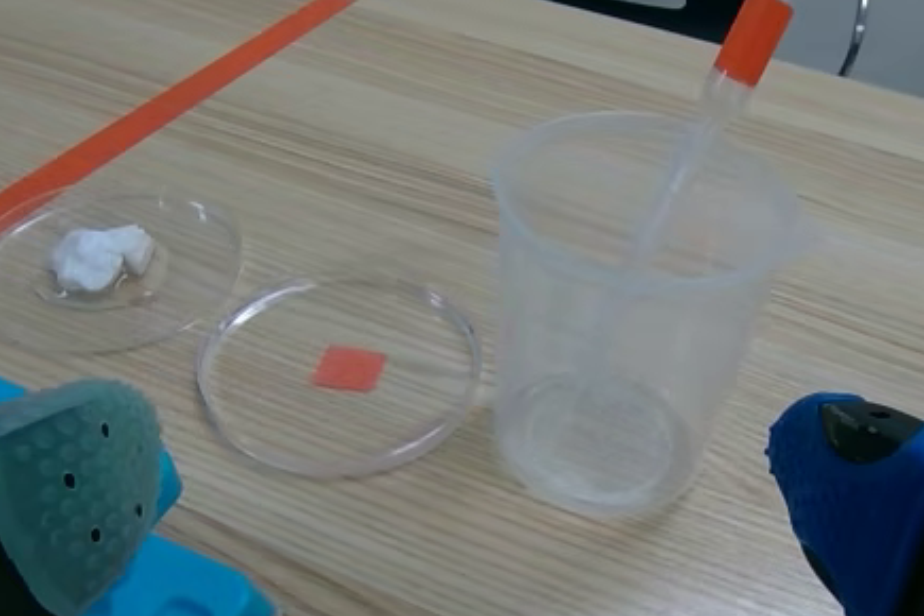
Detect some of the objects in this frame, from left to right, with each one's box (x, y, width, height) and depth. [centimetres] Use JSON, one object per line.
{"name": "white cotton ball", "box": [55, 251, 68, 42], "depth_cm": 28.6}
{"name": "white cotton ball", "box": [108, 225, 47, 51], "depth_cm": 29.5}
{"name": "clear petri dish", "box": [198, 276, 284, 202], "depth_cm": 27.8}
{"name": "clear plastic beaker", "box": [493, 113, 310, 403], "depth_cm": 20.2}

